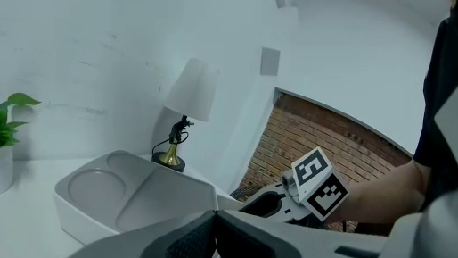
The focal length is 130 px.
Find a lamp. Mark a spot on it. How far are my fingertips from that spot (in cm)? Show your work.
Where the fingertips would meet: pixel (221, 207), depth ≈ 11.0 cm
Lamp: pixel (192, 95), depth ≈ 38.3 cm
Forward = object depth − fingertip depth = 38.3 − 11.0 = 27.3 cm
Right of the fingertips ≈ -6.8 cm
Down from the fingertips ≈ -20.3 cm
Distance = √(forward² + right² + down²) = √(27.3² + (-6.8)² + (-20.3)²) = 34.7 cm
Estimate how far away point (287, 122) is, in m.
1.16
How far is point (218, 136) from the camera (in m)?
0.96
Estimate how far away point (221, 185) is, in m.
1.24
